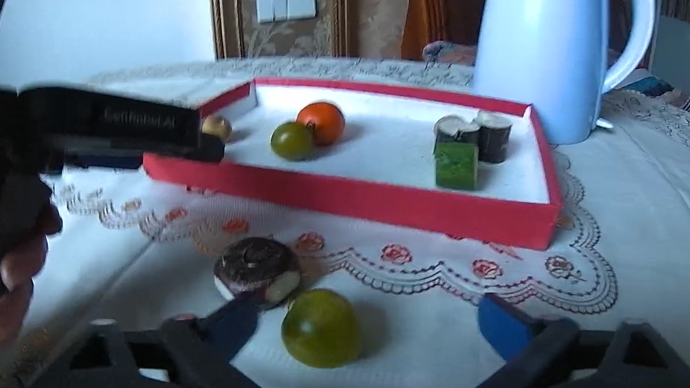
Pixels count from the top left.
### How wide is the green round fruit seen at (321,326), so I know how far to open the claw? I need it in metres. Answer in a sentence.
The width across the green round fruit seen at (321,326) works out to 0.03m.

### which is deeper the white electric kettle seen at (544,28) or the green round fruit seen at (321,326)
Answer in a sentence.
Ranking the white electric kettle seen at (544,28) and the green round fruit seen at (321,326) by depth, the farther comes out as the white electric kettle.

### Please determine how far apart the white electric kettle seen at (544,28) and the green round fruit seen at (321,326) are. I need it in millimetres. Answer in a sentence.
The vector from the white electric kettle seen at (544,28) to the green round fruit seen at (321,326) has a length of 350mm.

